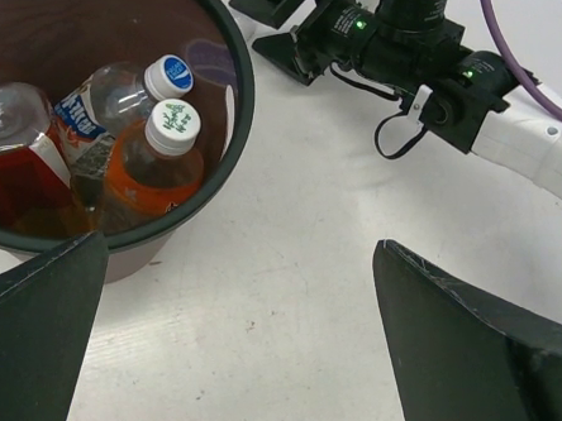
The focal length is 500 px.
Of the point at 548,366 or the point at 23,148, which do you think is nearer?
the point at 548,366

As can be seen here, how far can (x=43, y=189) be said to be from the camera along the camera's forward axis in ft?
1.073

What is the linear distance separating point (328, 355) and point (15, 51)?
391mm

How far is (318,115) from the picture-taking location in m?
0.592

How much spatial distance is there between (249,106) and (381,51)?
21.5 centimetres

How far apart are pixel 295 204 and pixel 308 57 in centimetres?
15.6

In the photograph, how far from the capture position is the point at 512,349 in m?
0.074

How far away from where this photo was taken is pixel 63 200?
13.82 inches

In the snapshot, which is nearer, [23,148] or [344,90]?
[23,148]

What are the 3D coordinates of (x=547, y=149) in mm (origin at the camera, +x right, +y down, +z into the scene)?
(204, -47, 389)

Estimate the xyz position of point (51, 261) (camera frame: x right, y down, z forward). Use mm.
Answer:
(-55, 12, 116)

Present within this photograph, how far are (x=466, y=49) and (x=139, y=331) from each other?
1.268 ft

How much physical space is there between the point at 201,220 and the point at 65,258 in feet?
1.286

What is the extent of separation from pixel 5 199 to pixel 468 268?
493mm

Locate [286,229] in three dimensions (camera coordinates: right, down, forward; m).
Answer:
(0.006, 0.020, 0.537)

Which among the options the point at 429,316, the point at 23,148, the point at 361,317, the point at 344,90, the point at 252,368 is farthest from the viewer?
the point at 344,90

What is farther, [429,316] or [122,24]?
[122,24]

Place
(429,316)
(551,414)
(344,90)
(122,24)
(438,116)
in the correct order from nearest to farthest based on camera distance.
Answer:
(551,414) < (429,316) < (122,24) < (438,116) < (344,90)

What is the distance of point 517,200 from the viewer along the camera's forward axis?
647mm

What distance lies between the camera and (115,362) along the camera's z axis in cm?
44.7

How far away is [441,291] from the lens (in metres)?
0.102

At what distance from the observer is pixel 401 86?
44.9cm

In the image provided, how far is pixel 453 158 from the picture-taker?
63.6cm
